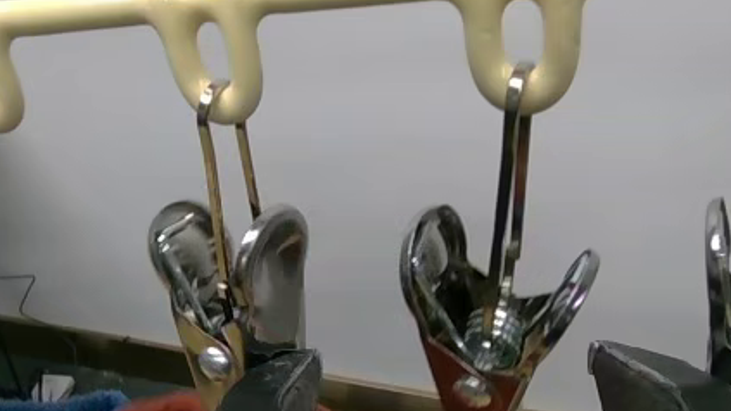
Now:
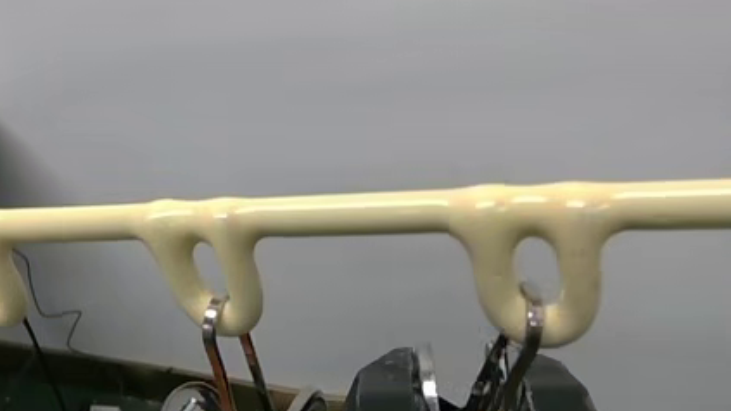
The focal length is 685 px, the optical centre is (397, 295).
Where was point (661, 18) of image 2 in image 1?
out of view
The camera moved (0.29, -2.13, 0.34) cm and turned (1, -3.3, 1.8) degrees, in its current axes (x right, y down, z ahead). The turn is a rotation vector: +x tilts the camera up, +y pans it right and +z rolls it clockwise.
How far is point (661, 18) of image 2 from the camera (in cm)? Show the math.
Same point in image 1: out of view, so can't triangulate
Estimated depth ≈ 64.7 cm
